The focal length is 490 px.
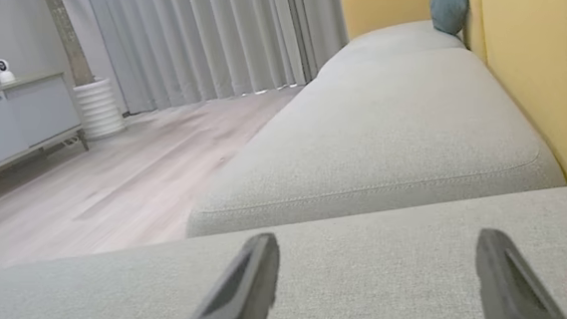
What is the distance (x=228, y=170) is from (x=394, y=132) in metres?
0.277

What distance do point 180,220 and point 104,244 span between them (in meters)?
0.248

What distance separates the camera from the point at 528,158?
62.7cm

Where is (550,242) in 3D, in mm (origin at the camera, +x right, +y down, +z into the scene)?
(195, 60, 330)

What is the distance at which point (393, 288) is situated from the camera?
12.97 inches

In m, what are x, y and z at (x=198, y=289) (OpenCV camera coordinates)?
(-0.068, 0.107, 0.411)

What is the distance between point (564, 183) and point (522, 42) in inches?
14.59

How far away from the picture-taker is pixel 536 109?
78.6cm

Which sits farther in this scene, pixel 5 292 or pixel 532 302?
pixel 5 292

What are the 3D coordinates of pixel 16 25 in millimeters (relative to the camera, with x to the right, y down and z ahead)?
(-1643, -825, 3459)

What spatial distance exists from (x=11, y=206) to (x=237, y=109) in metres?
1.525

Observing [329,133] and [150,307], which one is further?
[329,133]

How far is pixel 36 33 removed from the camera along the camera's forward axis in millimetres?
3596

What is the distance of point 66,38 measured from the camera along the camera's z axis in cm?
355.9

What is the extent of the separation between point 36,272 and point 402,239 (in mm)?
416

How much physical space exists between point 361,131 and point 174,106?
3654 millimetres

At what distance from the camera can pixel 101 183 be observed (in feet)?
8.025

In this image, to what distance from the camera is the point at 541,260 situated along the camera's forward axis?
0.309 m

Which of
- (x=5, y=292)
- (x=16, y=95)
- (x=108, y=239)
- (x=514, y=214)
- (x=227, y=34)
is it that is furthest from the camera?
(x=227, y=34)

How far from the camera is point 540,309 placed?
7.7 cm

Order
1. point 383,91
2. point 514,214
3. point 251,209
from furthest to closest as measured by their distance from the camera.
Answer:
point 383,91, point 251,209, point 514,214

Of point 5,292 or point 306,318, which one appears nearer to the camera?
point 306,318

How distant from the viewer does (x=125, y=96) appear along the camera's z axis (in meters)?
4.382
